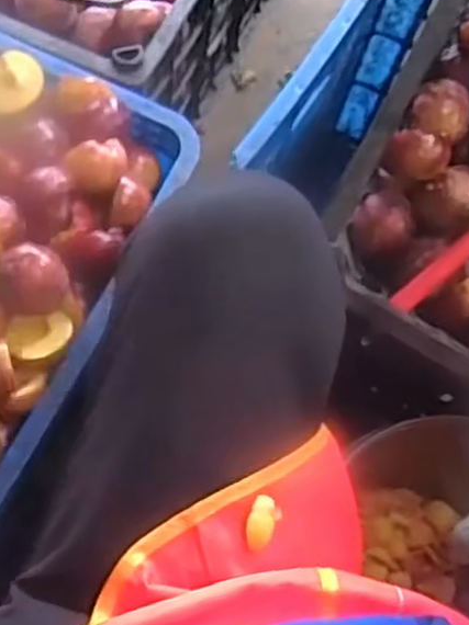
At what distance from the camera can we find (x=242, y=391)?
49.1cm

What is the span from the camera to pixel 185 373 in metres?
0.487

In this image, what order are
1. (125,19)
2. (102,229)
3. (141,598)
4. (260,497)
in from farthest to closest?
1. (125,19)
2. (102,229)
3. (260,497)
4. (141,598)

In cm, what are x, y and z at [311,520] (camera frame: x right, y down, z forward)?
(4.7, 12.8, 49.6)

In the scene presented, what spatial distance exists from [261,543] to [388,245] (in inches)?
11.29

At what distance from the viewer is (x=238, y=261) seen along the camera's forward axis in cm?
48.7

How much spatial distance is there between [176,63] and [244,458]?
1.700 ft

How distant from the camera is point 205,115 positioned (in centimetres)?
109.4

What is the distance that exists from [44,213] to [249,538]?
308mm

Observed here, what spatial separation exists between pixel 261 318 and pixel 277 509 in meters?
0.114

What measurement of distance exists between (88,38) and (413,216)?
38.5cm

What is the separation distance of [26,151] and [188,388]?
0.271 meters

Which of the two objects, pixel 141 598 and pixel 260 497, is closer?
pixel 141 598

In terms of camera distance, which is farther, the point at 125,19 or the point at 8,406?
the point at 125,19

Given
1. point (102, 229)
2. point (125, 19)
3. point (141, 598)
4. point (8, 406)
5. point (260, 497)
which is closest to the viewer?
point (141, 598)

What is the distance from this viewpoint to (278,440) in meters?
0.499

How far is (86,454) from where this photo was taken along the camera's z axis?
0.484 metres

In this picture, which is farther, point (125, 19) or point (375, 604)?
point (125, 19)

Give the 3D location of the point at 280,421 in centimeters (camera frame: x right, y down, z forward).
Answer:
(2.8, 6.8, 50.0)

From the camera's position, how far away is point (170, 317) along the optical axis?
19.07 inches

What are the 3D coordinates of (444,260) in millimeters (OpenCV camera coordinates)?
(164, -40, 651)

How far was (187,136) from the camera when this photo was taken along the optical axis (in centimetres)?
68.9

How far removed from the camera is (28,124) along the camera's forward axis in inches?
25.40
